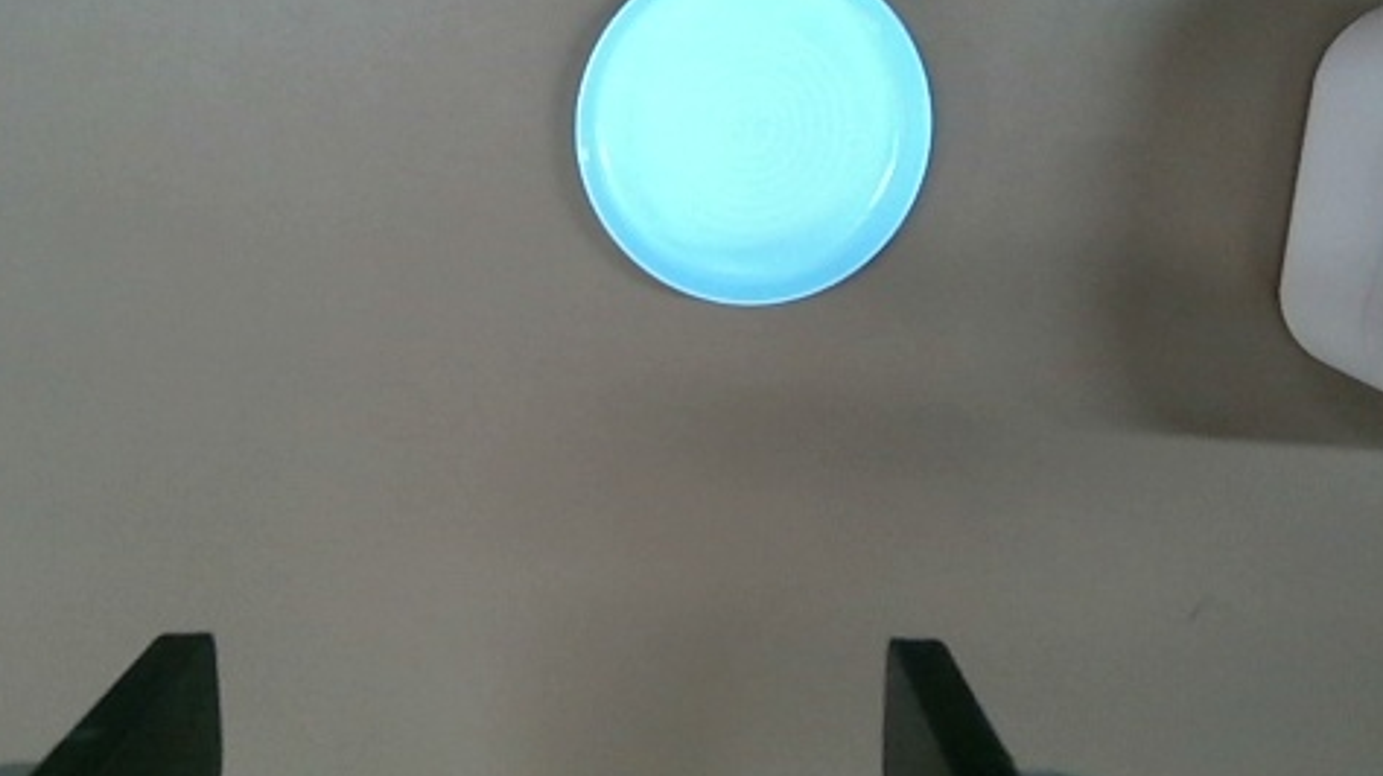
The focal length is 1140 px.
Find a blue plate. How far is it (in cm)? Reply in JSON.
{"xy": [751, 129], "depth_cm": 60.3}
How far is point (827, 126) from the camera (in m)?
0.601
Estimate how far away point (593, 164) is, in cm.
59.8
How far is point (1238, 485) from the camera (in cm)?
64.2
